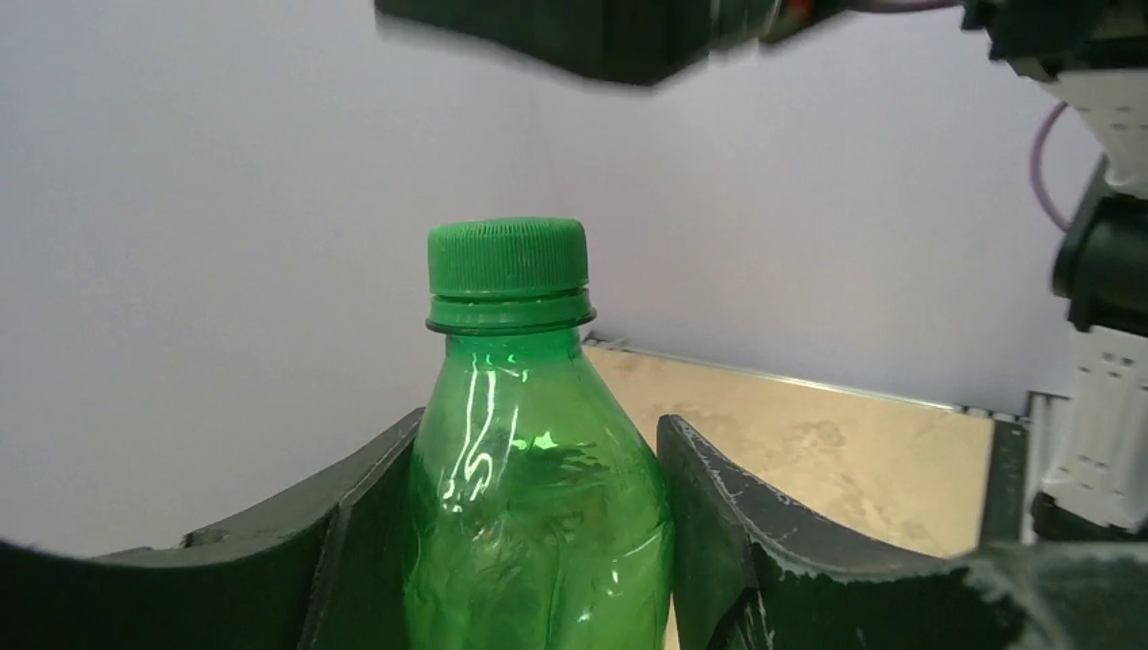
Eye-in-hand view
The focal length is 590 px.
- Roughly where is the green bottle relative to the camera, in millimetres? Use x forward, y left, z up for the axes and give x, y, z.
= 97, 7, -38
